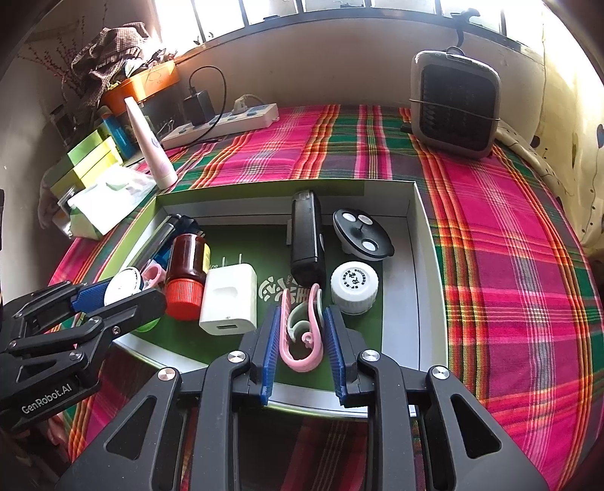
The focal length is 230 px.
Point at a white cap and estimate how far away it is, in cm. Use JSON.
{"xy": [354, 287], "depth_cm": 12.3}
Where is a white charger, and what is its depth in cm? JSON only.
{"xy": [229, 298], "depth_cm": 12.9}
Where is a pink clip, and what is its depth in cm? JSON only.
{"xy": [306, 338], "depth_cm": 11.4}
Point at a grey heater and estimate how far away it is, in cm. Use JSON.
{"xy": [455, 104], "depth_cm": 18.4}
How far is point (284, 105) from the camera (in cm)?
46.2
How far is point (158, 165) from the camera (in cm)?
25.4
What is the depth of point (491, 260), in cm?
13.6
